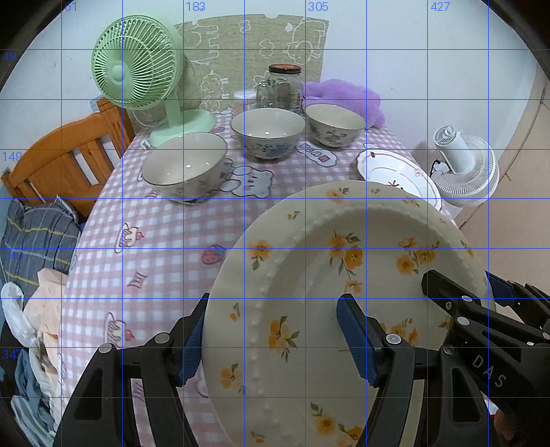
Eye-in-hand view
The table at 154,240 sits 26.2 cm from the camera.
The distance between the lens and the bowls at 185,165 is 30.0 cm.
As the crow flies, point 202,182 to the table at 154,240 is 10.9 cm.
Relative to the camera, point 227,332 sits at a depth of 8.6 cm.
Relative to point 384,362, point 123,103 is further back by 19.7 cm.
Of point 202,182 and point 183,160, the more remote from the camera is point 183,160.
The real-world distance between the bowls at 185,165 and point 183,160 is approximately 1.0 cm.
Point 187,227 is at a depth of 27.6 cm.
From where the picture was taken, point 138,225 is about 27.5 cm away.
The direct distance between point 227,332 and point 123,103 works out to 45.0 cm.
